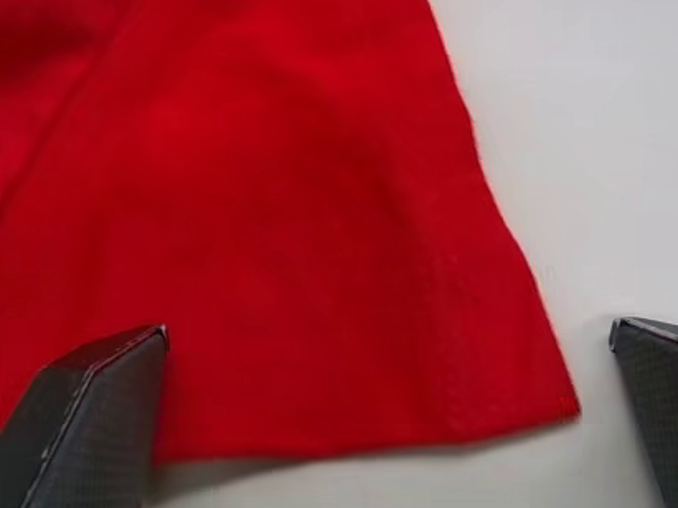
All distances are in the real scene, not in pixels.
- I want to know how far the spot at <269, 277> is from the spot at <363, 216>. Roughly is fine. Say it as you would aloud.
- Two centimetres.
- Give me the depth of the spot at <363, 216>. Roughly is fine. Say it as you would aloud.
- Eleven centimetres.
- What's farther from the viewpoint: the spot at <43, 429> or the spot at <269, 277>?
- The spot at <269, 277>.
